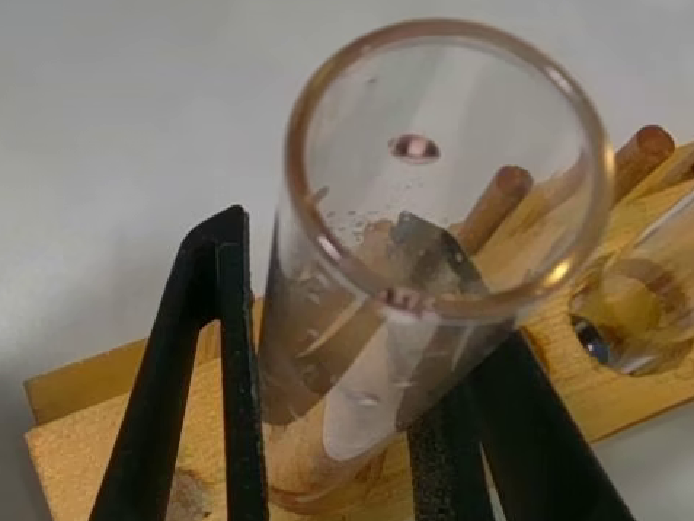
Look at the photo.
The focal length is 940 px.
The extra depth of the spot at pixel x=669, y=10 over the spot at pixel x=649, y=427 is 5.1 centimeters.
By my estimate, the spot at pixel x=82, y=143 is 25.2 centimeters from the camera.
Given the spot at pixel x=547, y=37 and the spot at pixel x=162, y=256, the farther one from the lens is the spot at pixel x=547, y=37.
